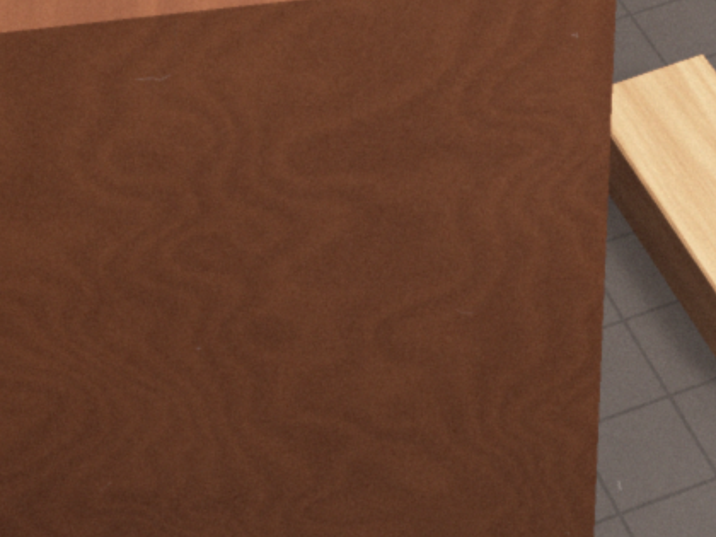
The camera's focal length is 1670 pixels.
Input: How far is the spot at pixel (643, 203) from me, looking through this camera?
Output: ~23 inches
Input: How far is the spot at pixel (568, 265) from me, looking through this camera?
Output: ~14 inches
Input: How far is the spot at pixel (704, 173) from me, looking through this camera?
Output: ~23 inches
Input: How far is the spot at pixel (334, 45) from me, looking through this camera?
Output: ~12 inches
Input: How far is the spot at pixel (413, 381) from me, looking through this camera?
Output: ~15 inches
